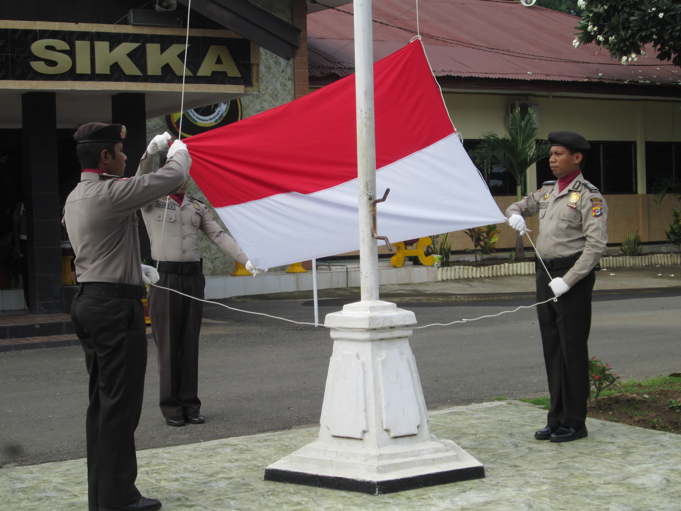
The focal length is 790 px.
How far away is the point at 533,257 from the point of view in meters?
14.3

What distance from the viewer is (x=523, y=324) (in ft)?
37.7

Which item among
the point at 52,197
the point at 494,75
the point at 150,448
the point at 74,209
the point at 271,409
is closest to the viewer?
the point at 74,209

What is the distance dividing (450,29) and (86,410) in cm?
1991

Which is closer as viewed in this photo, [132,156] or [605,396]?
[605,396]

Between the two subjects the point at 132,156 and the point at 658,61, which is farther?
the point at 658,61

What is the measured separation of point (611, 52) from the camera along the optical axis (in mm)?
17194

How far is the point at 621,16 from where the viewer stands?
1610cm

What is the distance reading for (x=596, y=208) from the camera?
5495 millimetres

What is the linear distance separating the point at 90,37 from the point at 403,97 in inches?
262

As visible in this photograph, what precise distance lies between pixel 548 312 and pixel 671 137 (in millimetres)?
20758

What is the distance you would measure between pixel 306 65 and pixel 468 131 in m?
6.18

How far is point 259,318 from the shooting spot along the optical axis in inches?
490

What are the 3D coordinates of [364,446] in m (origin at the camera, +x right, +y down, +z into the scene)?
(0.14, 1.10, 4.57)

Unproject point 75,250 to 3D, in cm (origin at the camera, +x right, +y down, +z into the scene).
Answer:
(-147, -3, 441)

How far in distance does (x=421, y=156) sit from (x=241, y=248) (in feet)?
4.82

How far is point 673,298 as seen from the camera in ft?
47.6

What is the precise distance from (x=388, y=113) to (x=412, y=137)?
264mm

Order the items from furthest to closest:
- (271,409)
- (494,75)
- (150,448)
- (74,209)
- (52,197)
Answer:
(494,75)
(52,197)
(271,409)
(150,448)
(74,209)

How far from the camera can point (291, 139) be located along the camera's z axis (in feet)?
19.8

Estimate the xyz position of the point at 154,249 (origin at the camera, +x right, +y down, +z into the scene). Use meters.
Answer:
(-1.55, -0.05, 6.61)

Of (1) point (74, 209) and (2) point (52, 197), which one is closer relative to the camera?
(1) point (74, 209)

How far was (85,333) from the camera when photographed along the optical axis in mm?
4318
